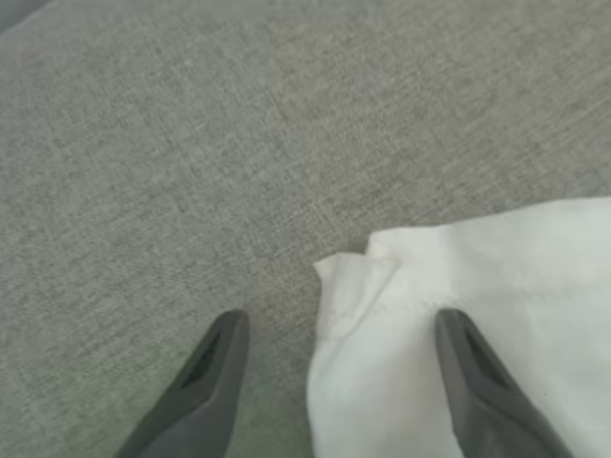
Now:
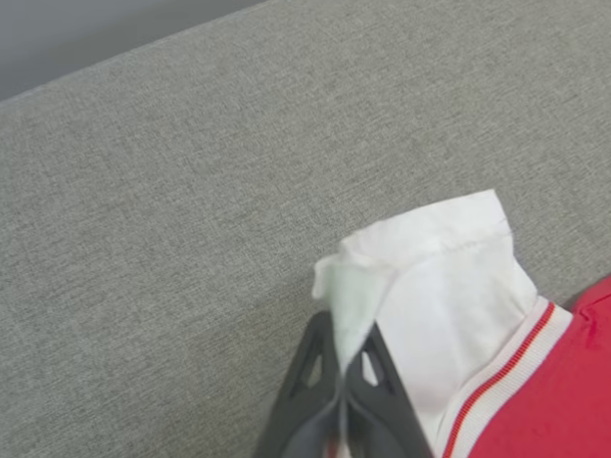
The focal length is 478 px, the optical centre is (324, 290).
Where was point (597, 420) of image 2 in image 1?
out of view
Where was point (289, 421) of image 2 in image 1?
on the gripper
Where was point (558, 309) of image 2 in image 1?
out of view
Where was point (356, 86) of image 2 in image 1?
out of view
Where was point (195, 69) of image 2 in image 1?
out of view
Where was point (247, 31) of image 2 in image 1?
out of view
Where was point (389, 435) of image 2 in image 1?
on the gripper
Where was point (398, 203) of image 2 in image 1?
out of view
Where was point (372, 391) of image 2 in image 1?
on the gripper
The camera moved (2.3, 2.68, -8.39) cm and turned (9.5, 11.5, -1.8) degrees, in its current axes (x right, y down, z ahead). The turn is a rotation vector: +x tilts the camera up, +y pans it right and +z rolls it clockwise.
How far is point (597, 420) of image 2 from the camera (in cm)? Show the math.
Match in image 1: out of view, so can't triangulate
Depth by eye ≈ 19.0 cm
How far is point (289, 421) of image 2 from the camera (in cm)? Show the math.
Match in image 1: it moves with the camera, so can't triangulate
Depth by eye ≈ 7.4 cm
